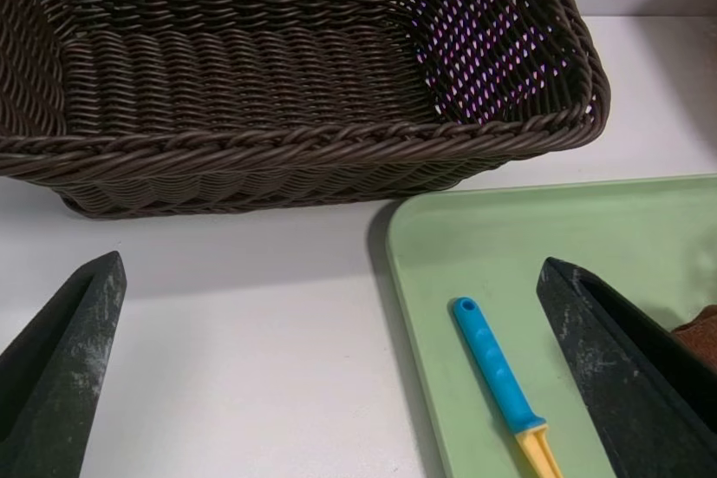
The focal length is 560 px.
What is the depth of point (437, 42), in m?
0.364
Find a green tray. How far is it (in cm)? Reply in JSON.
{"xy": [693, 240], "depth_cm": 36.0}
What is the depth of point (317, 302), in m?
0.308
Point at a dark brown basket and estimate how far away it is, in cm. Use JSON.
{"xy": [166, 93], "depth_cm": 34.1}
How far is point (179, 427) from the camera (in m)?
0.270
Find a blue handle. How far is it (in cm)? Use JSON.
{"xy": [519, 416], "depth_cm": 28.0}
